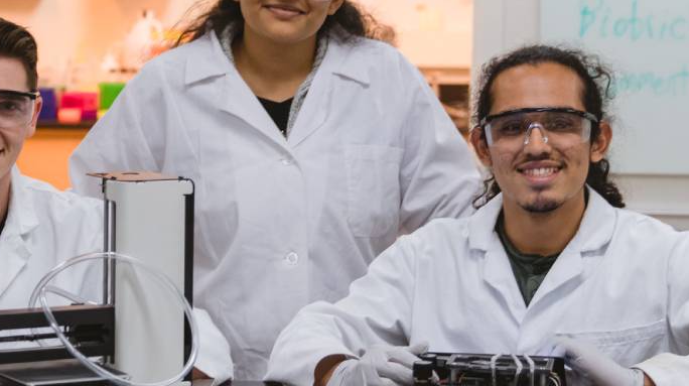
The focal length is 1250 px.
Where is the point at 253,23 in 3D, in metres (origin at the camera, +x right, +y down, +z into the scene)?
(-0.16, -0.30, 2.19)

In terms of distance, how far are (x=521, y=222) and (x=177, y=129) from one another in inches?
26.5

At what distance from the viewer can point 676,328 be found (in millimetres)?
1854

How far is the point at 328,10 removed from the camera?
7.47 feet

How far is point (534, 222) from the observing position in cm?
193

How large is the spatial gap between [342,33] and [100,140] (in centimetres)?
50

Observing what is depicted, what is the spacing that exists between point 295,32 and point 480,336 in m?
0.63

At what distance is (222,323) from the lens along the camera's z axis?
2237 millimetres

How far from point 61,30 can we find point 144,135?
2.85m

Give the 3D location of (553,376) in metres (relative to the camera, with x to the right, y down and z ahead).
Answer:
(0.25, 0.22, 1.53)

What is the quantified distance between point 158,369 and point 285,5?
0.89m

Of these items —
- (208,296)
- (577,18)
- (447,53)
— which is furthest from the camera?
(447,53)

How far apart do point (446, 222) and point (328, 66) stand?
1.48 ft

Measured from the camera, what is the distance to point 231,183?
7.36 feet

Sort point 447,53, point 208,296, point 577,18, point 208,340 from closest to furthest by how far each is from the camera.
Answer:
point 208,340 < point 208,296 < point 577,18 < point 447,53

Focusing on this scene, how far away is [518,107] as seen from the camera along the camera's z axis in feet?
6.23

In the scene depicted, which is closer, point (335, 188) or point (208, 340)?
point (208, 340)

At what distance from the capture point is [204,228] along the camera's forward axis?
2.25 metres

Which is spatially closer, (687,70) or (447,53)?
(687,70)

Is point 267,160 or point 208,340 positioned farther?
point 267,160

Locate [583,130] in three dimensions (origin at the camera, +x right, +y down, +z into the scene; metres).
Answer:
(0.36, -0.09, 1.90)

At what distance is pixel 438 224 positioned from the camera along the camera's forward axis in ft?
6.59

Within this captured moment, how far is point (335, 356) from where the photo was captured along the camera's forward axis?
1.73 metres
